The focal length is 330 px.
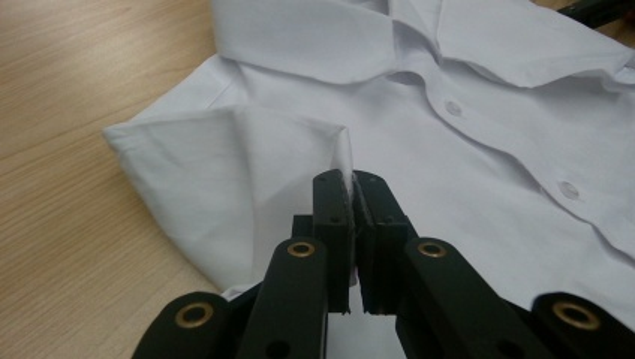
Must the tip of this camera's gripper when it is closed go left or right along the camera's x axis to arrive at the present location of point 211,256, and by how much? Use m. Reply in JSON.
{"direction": "left", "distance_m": 0.046}

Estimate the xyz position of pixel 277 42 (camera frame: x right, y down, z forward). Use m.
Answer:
(-0.021, -0.072, 0.171)

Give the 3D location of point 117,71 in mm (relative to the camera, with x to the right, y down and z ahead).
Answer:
(-108, -59, 175)

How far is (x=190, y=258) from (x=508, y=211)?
0.474 feet

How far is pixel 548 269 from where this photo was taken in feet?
0.473

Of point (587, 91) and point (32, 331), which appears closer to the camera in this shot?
point (32, 331)

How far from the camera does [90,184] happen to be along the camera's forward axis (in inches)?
5.53

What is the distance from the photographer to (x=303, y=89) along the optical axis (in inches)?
6.76

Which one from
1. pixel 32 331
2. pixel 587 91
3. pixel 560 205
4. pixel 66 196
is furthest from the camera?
pixel 587 91

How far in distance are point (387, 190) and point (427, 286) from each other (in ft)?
0.123

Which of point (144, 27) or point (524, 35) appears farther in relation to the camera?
point (524, 35)

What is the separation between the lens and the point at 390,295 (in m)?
0.079

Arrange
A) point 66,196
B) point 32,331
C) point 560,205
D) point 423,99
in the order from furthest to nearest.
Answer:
point 423,99 → point 560,205 → point 66,196 → point 32,331

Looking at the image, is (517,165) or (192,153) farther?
(517,165)

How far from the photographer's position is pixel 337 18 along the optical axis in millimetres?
170

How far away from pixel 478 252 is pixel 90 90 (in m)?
0.206

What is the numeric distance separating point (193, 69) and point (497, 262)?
0.184 meters

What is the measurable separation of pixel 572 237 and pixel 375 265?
13.2cm

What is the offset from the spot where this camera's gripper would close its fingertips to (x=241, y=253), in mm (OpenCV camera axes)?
(-36, 19, 2)

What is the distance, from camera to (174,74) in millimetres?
179

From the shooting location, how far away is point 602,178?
17.7cm

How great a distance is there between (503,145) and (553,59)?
95 mm

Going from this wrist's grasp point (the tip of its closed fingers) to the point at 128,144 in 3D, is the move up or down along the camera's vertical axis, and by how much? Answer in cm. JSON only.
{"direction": "up", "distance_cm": 2.2}

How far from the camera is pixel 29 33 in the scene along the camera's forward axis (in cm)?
18.0

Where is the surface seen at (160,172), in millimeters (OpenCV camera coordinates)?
(-62, -3, 129)

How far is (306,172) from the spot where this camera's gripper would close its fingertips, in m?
0.026

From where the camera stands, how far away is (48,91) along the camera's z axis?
0.530ft
